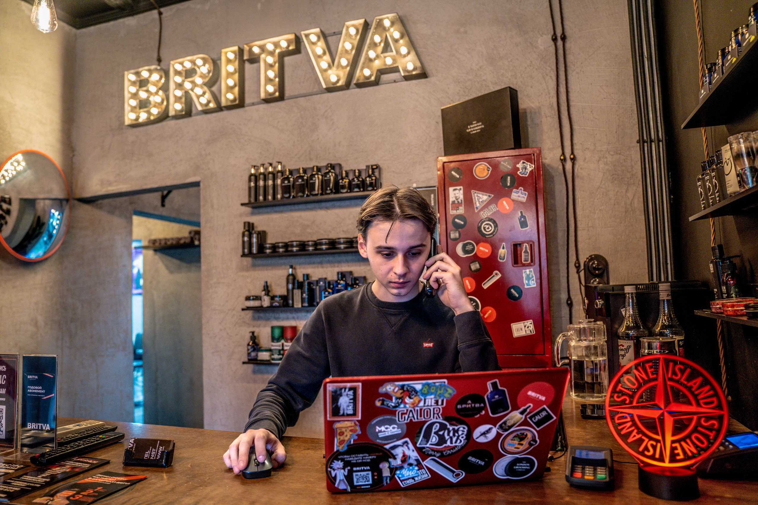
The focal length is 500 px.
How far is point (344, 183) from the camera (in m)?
2.34
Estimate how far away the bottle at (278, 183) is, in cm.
248.6
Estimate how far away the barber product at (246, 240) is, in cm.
253.1
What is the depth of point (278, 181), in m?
2.46
